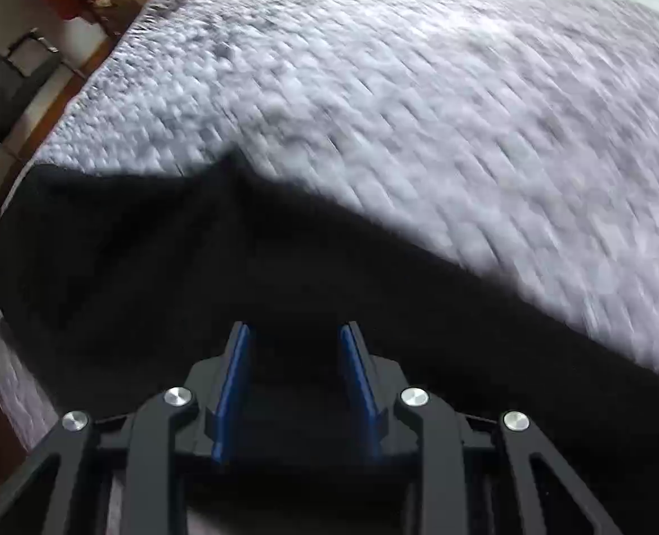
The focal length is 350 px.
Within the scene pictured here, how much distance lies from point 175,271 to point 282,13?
321 mm

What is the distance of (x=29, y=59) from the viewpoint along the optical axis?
1.010 metres

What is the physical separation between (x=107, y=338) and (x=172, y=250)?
0.076m

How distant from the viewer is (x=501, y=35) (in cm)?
22.3

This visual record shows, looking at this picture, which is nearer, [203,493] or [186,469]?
[186,469]

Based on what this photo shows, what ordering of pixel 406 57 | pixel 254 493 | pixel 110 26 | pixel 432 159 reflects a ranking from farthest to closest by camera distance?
pixel 110 26 > pixel 406 57 > pixel 432 159 > pixel 254 493

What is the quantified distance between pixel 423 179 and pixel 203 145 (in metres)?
0.168

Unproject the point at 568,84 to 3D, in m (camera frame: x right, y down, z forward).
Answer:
(0.181, -0.129, 0.183)

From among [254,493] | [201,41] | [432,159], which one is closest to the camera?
[254,493]

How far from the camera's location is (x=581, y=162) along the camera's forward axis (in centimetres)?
16.2

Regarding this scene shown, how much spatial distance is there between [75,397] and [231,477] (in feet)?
0.438

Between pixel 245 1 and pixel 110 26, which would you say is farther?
pixel 110 26

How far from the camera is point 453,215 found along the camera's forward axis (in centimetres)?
17.9

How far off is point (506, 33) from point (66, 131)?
21.96 inches

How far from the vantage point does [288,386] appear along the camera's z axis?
0.161m

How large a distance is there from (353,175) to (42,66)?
172.8cm

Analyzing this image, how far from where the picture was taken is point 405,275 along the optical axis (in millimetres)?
163

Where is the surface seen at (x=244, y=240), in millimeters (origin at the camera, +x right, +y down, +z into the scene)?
(-47, -15, 187)

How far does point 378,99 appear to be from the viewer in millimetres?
223

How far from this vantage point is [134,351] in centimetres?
18.2

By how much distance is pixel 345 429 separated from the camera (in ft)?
0.483

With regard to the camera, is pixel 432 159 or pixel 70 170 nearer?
pixel 432 159

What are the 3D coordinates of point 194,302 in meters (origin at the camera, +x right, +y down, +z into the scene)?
(-0.074, 0.020, 0.181)
